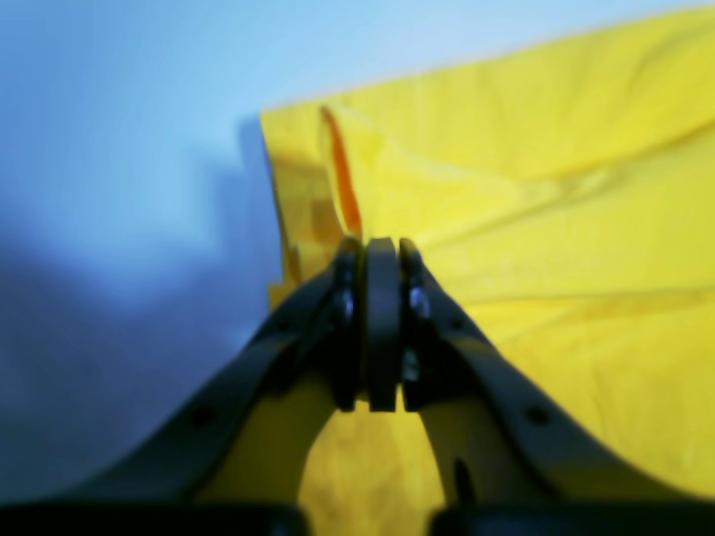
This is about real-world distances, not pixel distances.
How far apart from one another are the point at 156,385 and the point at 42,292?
0.086m

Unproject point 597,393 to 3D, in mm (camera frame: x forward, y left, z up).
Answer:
(170, -104, -54)

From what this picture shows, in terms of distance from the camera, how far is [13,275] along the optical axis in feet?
0.767

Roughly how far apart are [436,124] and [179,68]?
0.134 meters

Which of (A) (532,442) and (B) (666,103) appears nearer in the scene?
(A) (532,442)

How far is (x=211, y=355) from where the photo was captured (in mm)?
207

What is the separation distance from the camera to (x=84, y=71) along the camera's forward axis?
222mm

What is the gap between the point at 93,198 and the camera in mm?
222

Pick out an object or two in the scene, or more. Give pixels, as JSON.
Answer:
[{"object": "T-shirt", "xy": [634, 246]}]

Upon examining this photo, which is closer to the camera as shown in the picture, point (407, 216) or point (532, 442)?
point (532, 442)

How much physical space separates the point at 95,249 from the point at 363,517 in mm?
194

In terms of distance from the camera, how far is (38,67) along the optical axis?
22.9 centimetres

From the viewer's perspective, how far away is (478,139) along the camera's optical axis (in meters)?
0.183

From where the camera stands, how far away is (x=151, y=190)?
0.214 metres

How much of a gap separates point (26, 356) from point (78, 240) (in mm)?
74

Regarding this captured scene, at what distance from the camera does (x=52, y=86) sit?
0.744 feet

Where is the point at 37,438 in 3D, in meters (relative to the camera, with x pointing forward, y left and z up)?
(0.231, 0.179, -0.096)
